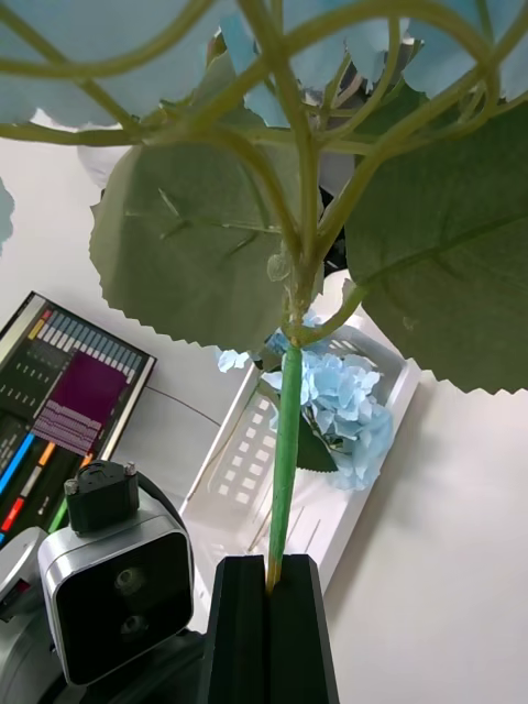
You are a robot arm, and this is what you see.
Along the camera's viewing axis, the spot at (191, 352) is 2095mm out.
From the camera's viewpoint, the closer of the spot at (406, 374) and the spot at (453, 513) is the spot at (453, 513).
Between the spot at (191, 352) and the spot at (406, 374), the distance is 1675mm.
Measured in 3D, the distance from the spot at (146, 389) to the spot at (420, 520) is 1765mm.
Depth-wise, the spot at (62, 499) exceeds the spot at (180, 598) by 1504mm.
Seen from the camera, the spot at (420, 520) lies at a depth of 428mm.
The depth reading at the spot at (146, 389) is 2052mm.
